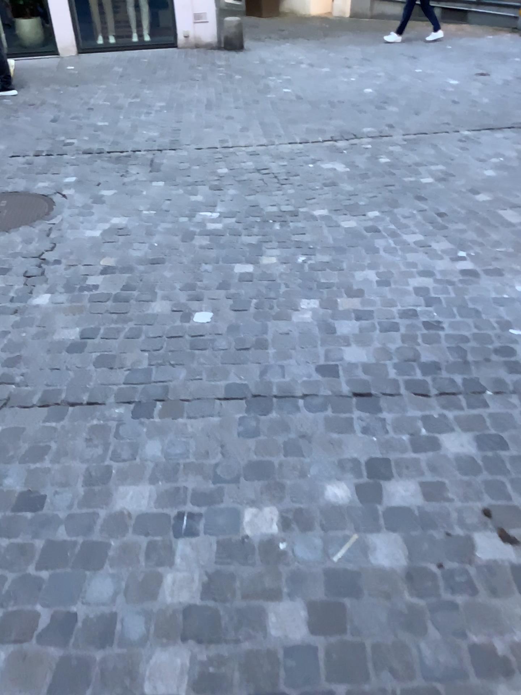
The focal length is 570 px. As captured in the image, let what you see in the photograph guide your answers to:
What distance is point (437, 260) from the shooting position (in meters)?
2.97

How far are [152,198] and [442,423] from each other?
2.71 m

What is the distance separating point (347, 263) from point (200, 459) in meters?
1.54

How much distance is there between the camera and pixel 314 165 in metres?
4.45

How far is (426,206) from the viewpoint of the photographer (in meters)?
3.64

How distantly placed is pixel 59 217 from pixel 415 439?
2.77 meters

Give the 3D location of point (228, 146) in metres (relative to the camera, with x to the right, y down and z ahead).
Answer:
(-0.27, -1.68, 5.00)

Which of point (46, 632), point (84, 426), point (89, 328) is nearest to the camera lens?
point (46, 632)

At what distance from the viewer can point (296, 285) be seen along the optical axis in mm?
2799

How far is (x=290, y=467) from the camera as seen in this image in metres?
1.77

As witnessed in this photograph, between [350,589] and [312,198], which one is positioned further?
[312,198]

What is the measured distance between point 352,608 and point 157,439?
2.74ft

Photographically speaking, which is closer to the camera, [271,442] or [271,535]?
[271,535]

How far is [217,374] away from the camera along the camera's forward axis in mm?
2197

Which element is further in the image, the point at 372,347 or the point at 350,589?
the point at 372,347

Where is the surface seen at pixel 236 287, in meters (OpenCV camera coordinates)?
(-0.11, -0.25, 2.80)

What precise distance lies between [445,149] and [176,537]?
4.19 metres

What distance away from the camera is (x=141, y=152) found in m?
4.92

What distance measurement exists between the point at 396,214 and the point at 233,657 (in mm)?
2856

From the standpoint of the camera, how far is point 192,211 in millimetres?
3674

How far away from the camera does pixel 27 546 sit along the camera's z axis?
1544 millimetres

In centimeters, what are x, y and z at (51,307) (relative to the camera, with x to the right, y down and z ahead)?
(-98, -16, 270)

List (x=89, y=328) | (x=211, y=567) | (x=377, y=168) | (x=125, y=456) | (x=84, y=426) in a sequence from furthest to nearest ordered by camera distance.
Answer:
(x=377, y=168) > (x=89, y=328) > (x=84, y=426) > (x=125, y=456) > (x=211, y=567)
